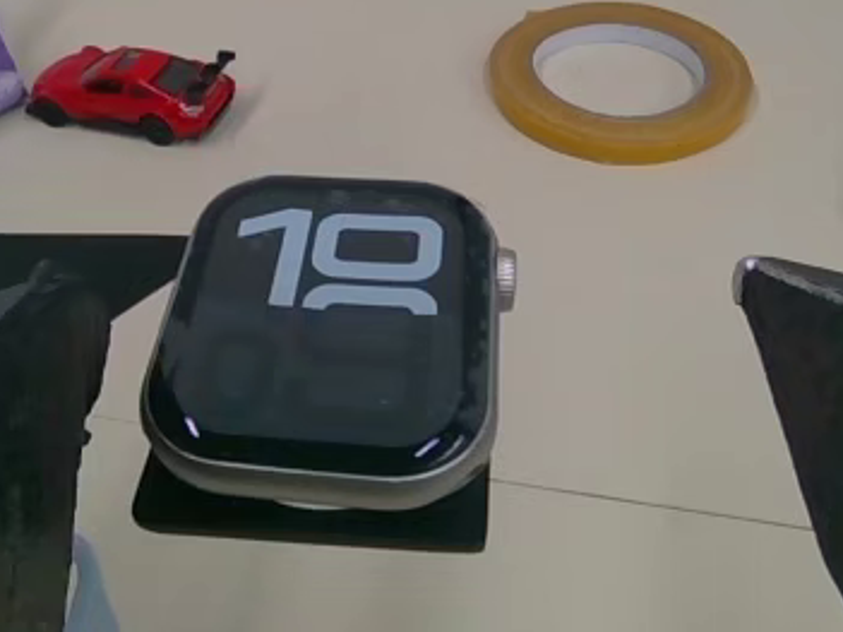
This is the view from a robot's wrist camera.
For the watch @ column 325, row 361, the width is 3.6 centimeters.
